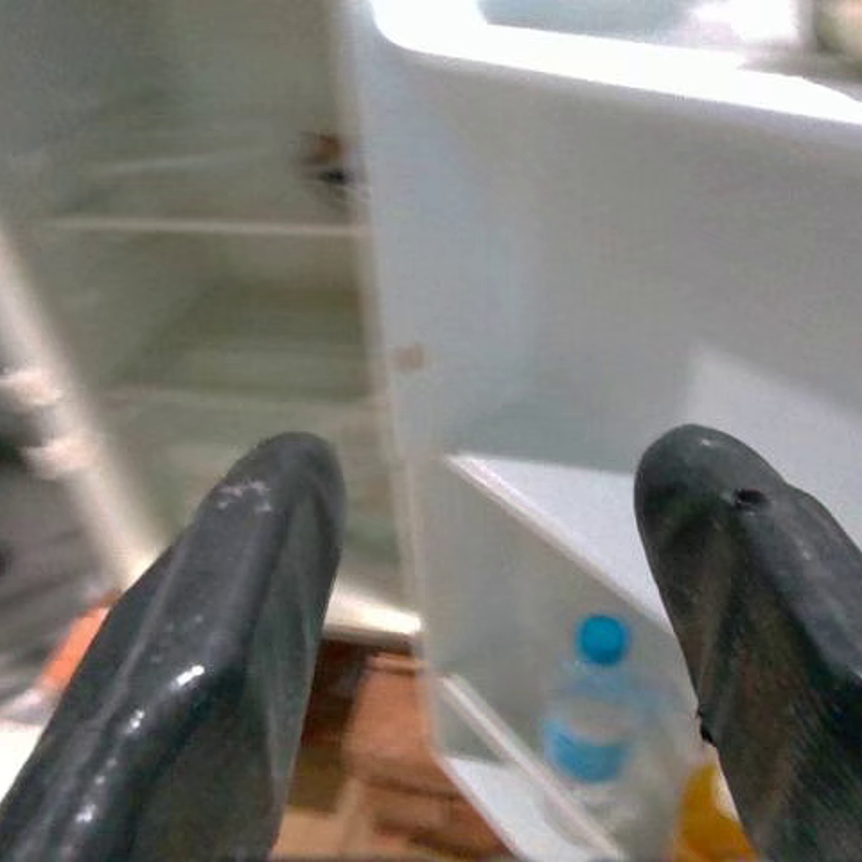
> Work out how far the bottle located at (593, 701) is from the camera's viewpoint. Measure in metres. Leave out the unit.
0.515
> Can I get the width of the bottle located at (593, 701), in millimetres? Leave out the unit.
69
